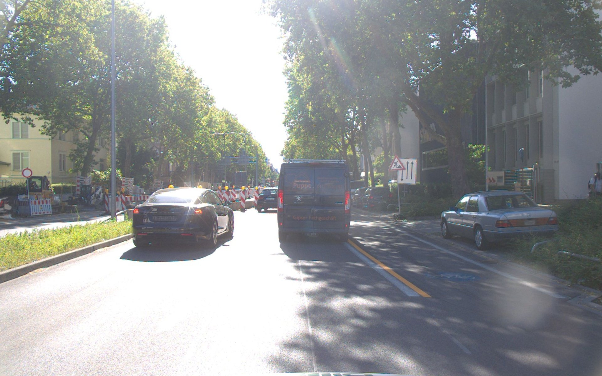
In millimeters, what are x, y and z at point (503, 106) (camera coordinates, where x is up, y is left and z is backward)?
(5854, -15479, -39631)

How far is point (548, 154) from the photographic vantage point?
32291 millimetres

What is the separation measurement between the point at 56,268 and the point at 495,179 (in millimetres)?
30279

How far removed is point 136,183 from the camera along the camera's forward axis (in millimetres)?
73162

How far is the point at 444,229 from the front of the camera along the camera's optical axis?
16.2 meters

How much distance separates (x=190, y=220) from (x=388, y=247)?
5.19 metres

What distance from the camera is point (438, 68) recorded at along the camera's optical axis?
792 inches

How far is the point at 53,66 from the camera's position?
3292cm

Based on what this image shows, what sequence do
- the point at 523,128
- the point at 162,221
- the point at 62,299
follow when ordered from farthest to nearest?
the point at 523,128 → the point at 162,221 → the point at 62,299

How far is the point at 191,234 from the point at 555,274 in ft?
24.4

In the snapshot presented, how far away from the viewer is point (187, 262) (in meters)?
10.3

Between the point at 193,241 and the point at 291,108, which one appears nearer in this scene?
the point at 193,241

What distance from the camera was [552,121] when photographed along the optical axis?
32243 millimetres

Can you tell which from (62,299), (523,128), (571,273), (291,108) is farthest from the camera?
(291,108)

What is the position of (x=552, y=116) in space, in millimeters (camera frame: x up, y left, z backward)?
(4177, -15708, -32233)

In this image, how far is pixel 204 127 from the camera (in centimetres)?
7173

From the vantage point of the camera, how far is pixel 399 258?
37.5ft

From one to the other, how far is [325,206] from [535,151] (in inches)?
1009

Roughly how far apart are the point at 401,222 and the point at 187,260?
1318 centimetres

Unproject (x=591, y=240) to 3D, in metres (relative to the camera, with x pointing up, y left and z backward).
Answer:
(-0.93, -5.01, -8.89)

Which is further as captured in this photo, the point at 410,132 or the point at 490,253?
the point at 410,132

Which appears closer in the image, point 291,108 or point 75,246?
point 75,246

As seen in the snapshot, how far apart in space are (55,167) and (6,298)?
5952 centimetres
